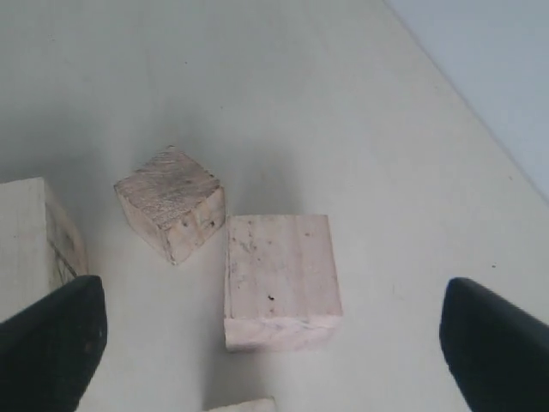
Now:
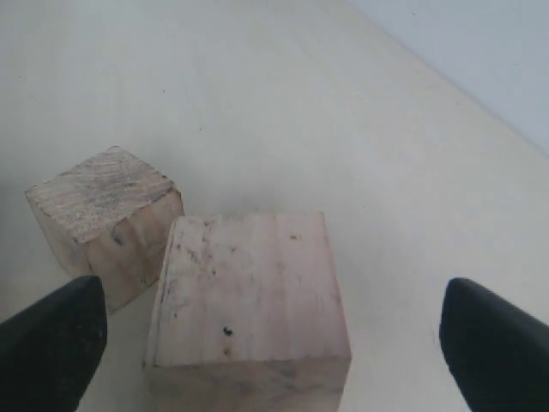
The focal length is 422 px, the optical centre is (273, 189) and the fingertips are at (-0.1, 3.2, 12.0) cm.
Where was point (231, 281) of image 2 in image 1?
[270, 265]
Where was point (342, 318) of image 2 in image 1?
[338, 291]
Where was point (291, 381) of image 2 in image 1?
[306, 325]
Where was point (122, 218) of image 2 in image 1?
[188, 210]
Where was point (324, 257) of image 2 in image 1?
[327, 249]
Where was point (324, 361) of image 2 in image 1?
[326, 317]
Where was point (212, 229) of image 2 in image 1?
[254, 227]
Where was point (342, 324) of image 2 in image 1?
[337, 295]
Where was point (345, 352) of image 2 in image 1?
[339, 313]
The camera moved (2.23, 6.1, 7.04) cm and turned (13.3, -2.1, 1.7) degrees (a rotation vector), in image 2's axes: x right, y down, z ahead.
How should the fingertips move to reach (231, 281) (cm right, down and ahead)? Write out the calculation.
Match in image 1: (270, 265)
Lens distortion: small
Corrected for the turn = (270, 265) rotated by (-13.3, 2.1, -1.7) degrees = (290, 372)
Disparity in y = 372 − 281 = 91 px
Pixels from centre = 372 − 189 = 183 px
Depth = (focal length × move down − pixels from centre × move ahead) / disparity = (422 × 6.1 − 183 × 7.04) / 91 = (2574.2 − 1288.32) / 91 = 1285.88 / 91 = 14.1 cm
Right of the camera = (x − centre x) × depth / focal length = (231 − 273) × 14.1 / 422 = -1.4 cm
Down from the camera = (y − centre y) × depth / focal length = (281 − 189) × 14.1 / 422 = 3.1 cm
From the fingertips = (right, down, depth) − fingertips = (-1.4, 3.1, 14.1) − (-0.1, 3.2, 12.0) = (-1.3, -0.1, 2.1) cm
Is that point where the fingertips would close? no
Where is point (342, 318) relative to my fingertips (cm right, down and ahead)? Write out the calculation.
Match in image 1: (338, 291)
Lens distortion: small
Corrected for the turn = (338, 291) rotated by (-13.3, 2.1, -1.7) degrees = (365, 402)
Disparity in y = 402 − 318 = 84 px
Pixels from centre = 402 − 189 = 213 px
Depth = (focal length × move down − pixels from centre × move ahead) / disparity = (422 × 6.1 − 213 × 7.04) / 84 = (2574.2 − 1499.52) / 84 = 1074.68 / 84 = 12.8 cm
Right of the camera = (x − centre x) × depth / focal length = (342 − 273) × 12.8 / 422 = 2.1 cm
Down from the camera = (y − centre y) × depth / focal length = (318 − 189) × 12.8 / 422 = 3.9 cm
From the fingertips = (right, down, depth) − fingertips = (2.1, 3.9, 12.8) − (-0.1, 3.2, 12.0) = (2.2, 0.7, 0.8) cm
Is that point where the fingertips would close? maybe
